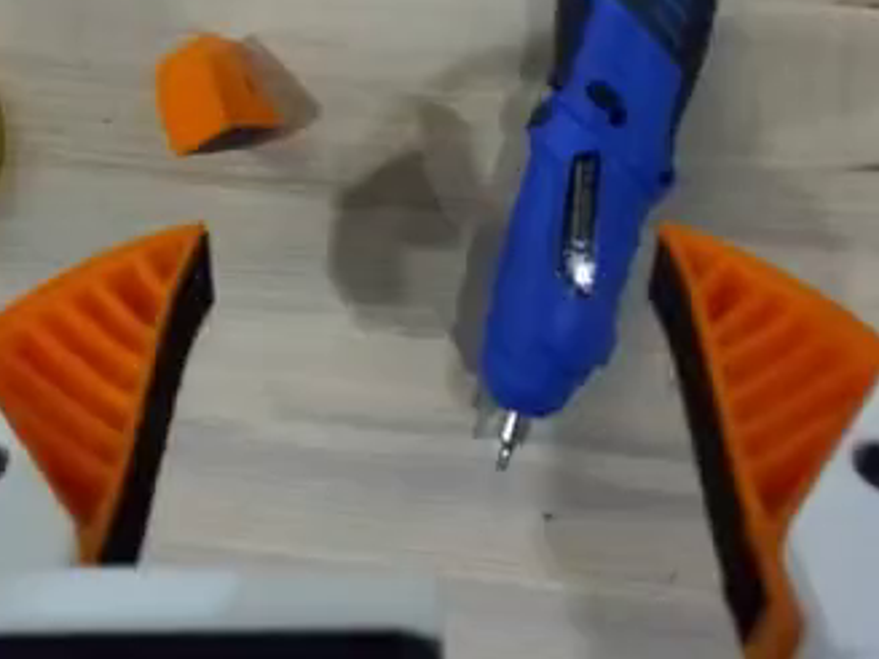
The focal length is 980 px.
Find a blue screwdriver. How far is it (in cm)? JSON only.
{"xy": [633, 30], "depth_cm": 34.1}
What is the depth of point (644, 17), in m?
0.34
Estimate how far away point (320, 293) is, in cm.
39.4
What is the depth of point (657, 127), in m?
0.34
